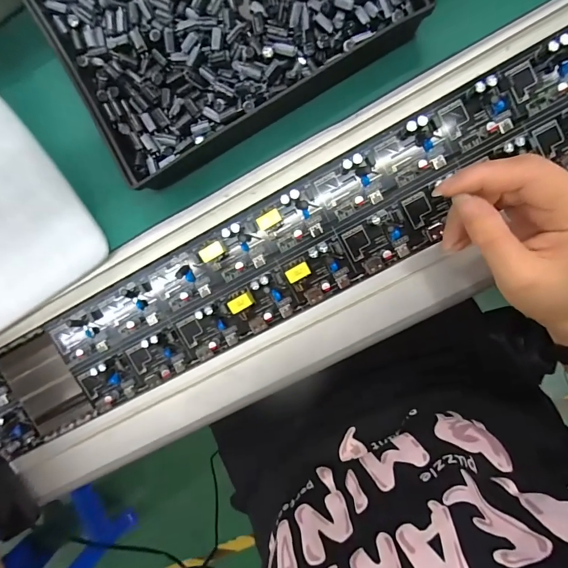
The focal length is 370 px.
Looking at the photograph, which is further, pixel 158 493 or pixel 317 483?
pixel 158 493

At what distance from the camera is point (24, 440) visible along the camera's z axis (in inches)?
13.16

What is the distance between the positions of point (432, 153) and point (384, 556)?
10.78 inches

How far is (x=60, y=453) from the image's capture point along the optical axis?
32.9cm

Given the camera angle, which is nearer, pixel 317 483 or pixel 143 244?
pixel 143 244

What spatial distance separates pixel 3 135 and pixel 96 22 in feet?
0.35

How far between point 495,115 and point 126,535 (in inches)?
54.05

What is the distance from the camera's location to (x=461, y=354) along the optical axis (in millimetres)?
398

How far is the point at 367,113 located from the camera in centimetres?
26.7

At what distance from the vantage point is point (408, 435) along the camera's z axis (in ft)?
1.01

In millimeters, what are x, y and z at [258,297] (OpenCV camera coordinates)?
(-21, 11, 301)

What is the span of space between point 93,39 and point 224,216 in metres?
0.15

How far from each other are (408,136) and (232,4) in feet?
0.51

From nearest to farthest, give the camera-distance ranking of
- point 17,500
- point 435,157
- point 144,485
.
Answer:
point 435,157 → point 17,500 → point 144,485

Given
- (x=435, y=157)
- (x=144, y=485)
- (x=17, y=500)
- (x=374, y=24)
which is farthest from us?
(x=144, y=485)

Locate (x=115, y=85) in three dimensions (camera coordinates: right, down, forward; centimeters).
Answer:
(-11.9, -14.0, 25.9)

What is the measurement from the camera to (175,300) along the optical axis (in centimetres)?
30.6

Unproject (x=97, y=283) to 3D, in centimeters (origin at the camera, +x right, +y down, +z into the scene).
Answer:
(-15.4, -0.1, 30.2)

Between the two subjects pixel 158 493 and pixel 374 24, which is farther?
pixel 158 493

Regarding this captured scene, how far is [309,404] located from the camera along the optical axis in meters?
0.47

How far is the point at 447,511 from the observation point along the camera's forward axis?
22.5cm

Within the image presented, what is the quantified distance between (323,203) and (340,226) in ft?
0.07

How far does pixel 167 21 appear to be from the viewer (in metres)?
0.25
